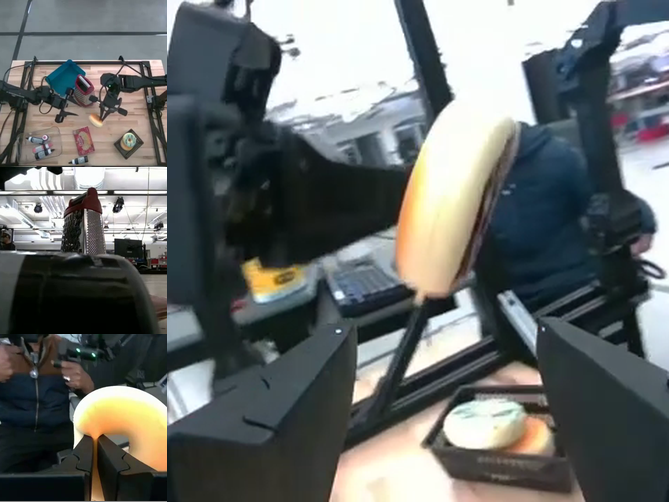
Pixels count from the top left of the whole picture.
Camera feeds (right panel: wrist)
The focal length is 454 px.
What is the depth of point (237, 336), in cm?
52.8
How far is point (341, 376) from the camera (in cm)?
8.9
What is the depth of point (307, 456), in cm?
7.0
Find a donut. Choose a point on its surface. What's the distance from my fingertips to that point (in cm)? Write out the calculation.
Where the fingertips would meet: pixel (450, 334), depth ≈ 11.0 cm
Donut: pixel (452, 195), depth ≈ 15.5 cm
Ahead = object depth - fingertip depth = 15.5 - 11.0 = 4.5 cm
Right of the fingertips ≈ 0.5 cm
Down from the fingertips ≈ -3.9 cm
Straight-line distance = √(ahead² + right² + down²) = √(4.5² + 0.5² + (-3.9)²) = 6.0 cm
